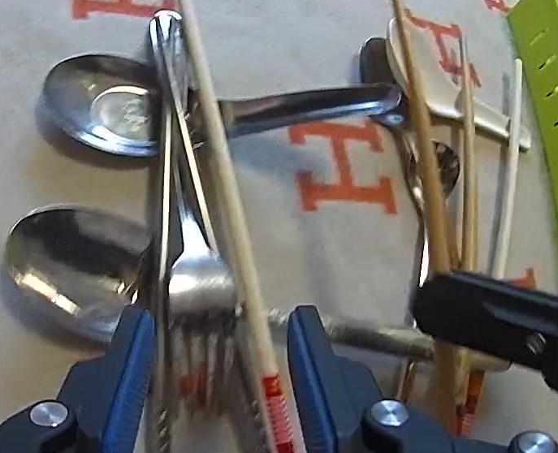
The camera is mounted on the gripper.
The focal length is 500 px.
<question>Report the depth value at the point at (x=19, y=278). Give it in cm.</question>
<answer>12.6 centimeters</answer>
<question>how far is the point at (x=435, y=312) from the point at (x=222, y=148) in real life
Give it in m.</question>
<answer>0.087 meters</answer>
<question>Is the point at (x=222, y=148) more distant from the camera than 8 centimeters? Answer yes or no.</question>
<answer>Yes</answer>
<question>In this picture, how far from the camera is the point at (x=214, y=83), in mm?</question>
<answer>194 millimeters</answer>
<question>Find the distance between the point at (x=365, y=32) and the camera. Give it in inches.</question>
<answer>9.4 inches</answer>
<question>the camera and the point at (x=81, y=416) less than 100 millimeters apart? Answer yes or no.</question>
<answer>Yes</answer>
